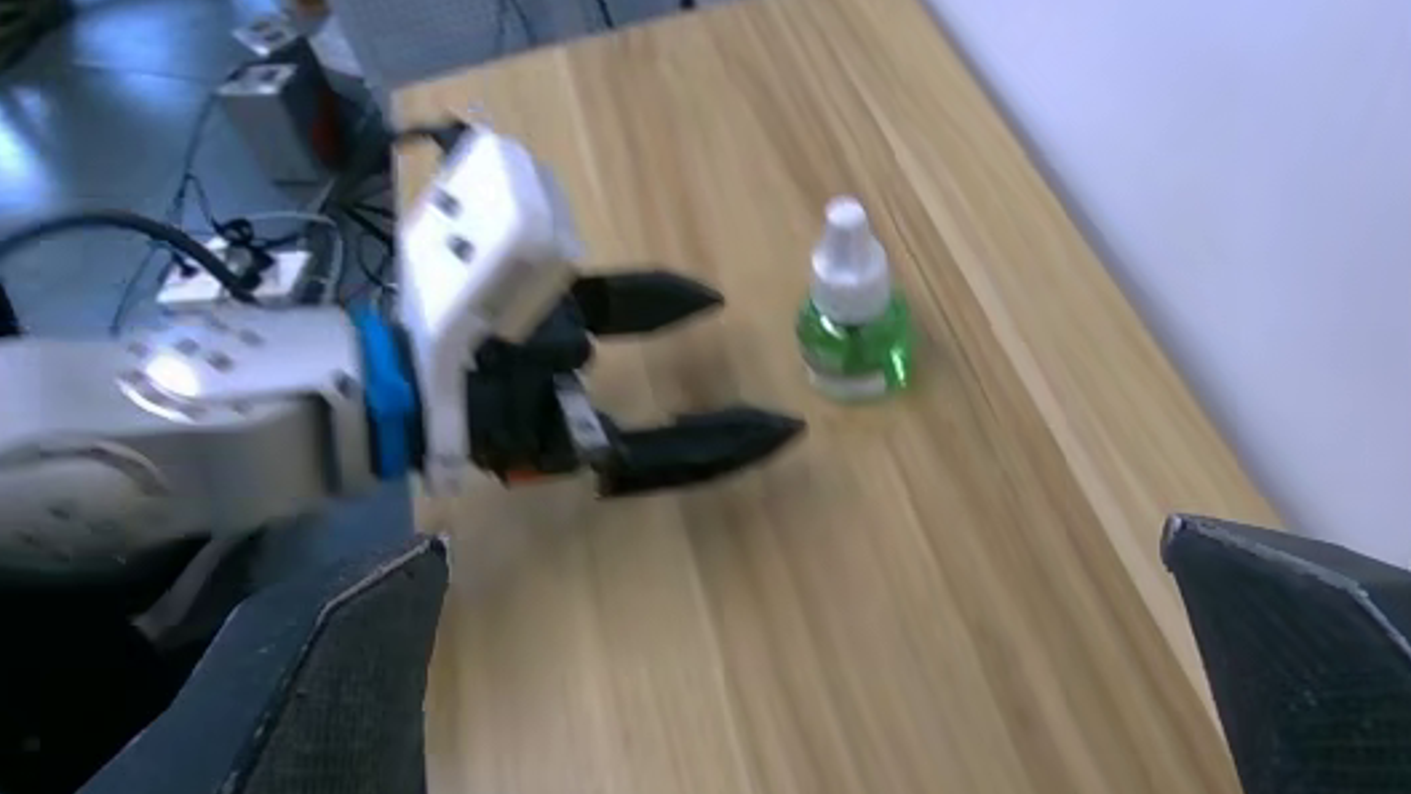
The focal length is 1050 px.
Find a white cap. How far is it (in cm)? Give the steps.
Location: (851, 266)
Endpoints: (851, 199), (851, 324)
Apparent size = 324 − 199 = 125 px
Physical size ≈ 4.6 cm
Distance from the camera = focal length × physical size / apparent size = 1050 × 4.6 / 125 = 38.6 cm
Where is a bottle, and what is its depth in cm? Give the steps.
Location: (851, 327)
Endpoints: (799, 316), (893, 287)
Apparent size = √((893 − 799)² + (316 − 287)²) = 98 px
Physical size ≈ 3.8 cm
Distance from the camera = focal length × physical size / apparent size = 1050 × 3.8 / 98 = 40.7 cm
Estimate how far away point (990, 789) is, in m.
0.329
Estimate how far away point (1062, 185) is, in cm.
49.4
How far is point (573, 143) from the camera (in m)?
0.572
